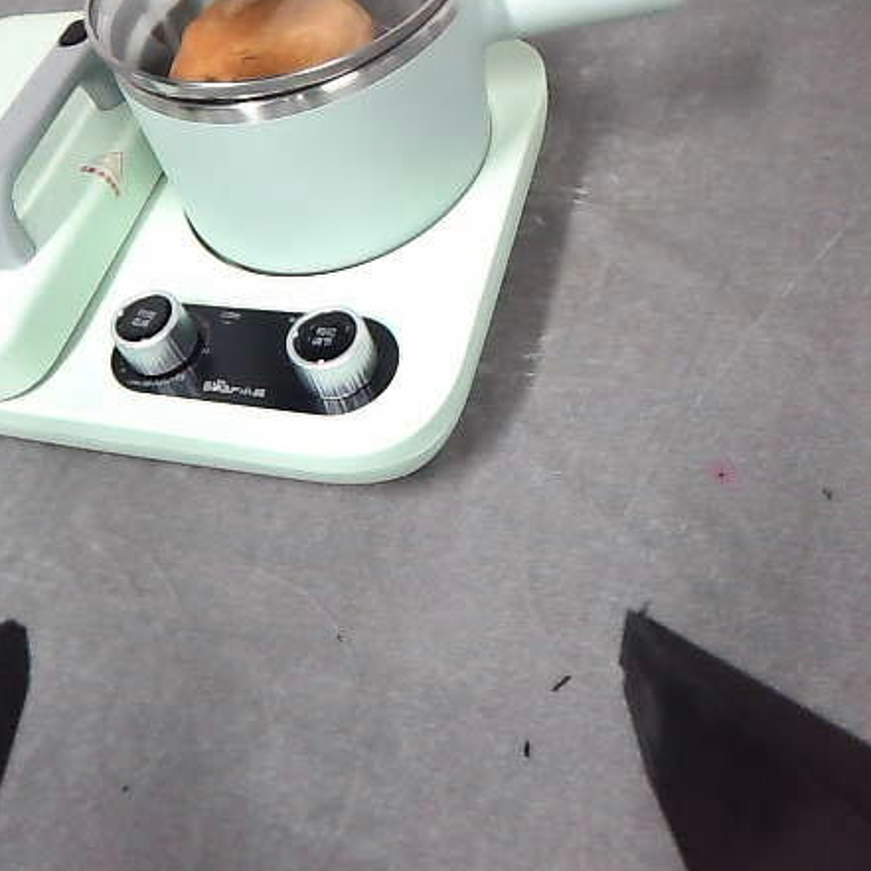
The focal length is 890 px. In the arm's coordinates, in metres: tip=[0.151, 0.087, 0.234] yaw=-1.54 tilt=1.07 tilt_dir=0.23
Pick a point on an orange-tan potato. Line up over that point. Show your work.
Orange-tan potato: pixel (269, 30)
Going straight down, the gripper lands: below the picture
Offset right in the picture ≈ -0.046 m
Offset up in the picture ≈ 0.294 m
Picture right, in the arm's axes = (cos(yaw), sin(yaw)) = (cos(-1.54), sin(-1.54)) = (0.031, -1.000)
Picture up, in the arm's axes = (-sin(yaw), cos(yaw)) = (1.000, 0.031)
Move = offset right × picture right + offset up × picture up = -0.046 × (0.031, -1.000) + 0.294 × (1.000, 0.031) = (0.293, 0.055) m
New position = tip + move = (0.151, 0.087) + (0.293, 0.055) = (0.444, 0.142) m
Length of the move = √(0.293² + 0.055²) = 0.298 m
Lined up before the move (within 0.02 m)? 0.298 ≥ 0.02, so no
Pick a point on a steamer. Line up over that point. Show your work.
Steamer: pixel (328, 160)
Going straight down, the gripper lands: below the picture
Offset right in the picture ≈ -0.032 m
Offset up in the picture ≈ 0.243 m
Picture right, in the arm's axes = (cos(yaw), sin(yaw)) = (cos(-1.54), sin(-1.54)) = (0.031, -1.000)
Picture up, in the arm's axes = (-sin(yaw), cos(yaw)) = (1.000, 0.031)
Move = offset right × picture right + offset up × picture up = -0.032 × (0.031, -1.000) + 0.243 × (1.000, 0.031) = (0.242, 0.040) m
New position = tip + move = (0.151, 0.087) + (0.242, 0.040) = (0.393, 0.127) m
Length of the move = √(0.242² + 0.040²) = 0.245 m
Lined up before the move (within 0.02 m)? 0.245 ≥ 0.02, so no
